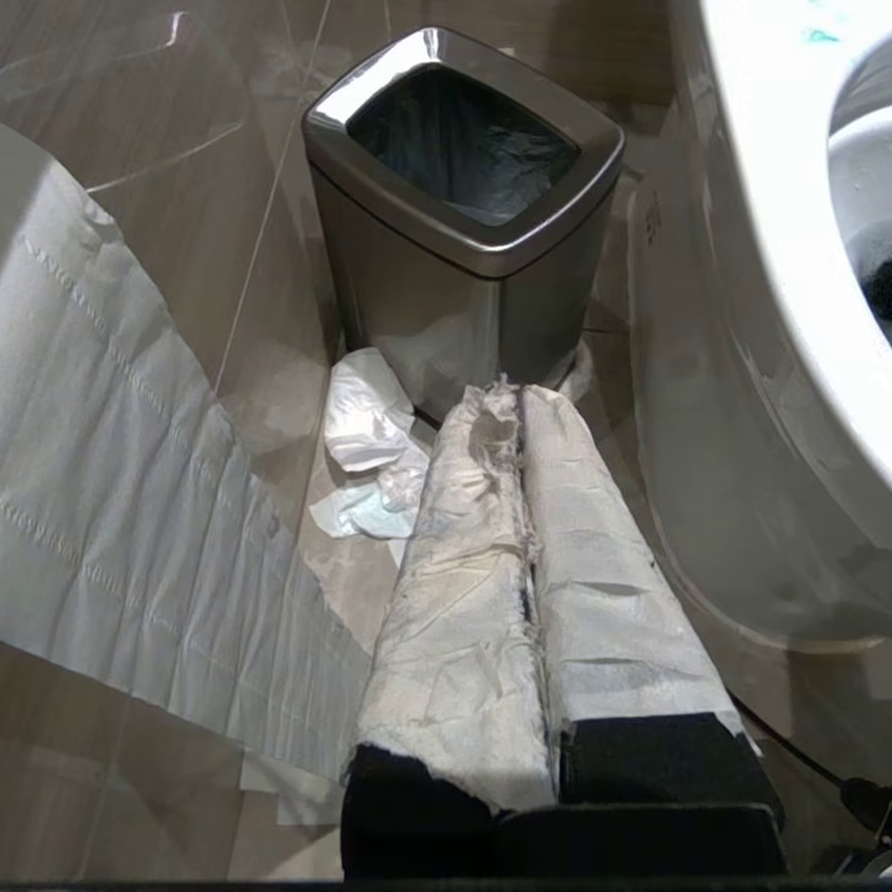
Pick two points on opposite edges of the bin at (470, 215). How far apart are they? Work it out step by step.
Physical size ≈ 24.6 cm
Endpoints: (328, 246), (614, 185)
Size in pixels = √((614 - 328)² + (246 - 185)²) = 292 px
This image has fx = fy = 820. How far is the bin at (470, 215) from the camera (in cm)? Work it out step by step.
Depth = focal length × physical size / size in pixels = 820 × 24.6 / 292 = 69.1 cm
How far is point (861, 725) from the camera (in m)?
0.730
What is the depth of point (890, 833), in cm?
52.8
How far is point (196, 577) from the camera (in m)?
0.278
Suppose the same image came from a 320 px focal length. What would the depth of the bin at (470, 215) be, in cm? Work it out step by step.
Depth = focal length × physical size / size in pixels = 320 × 24.6 / 292 = 27.0 cm
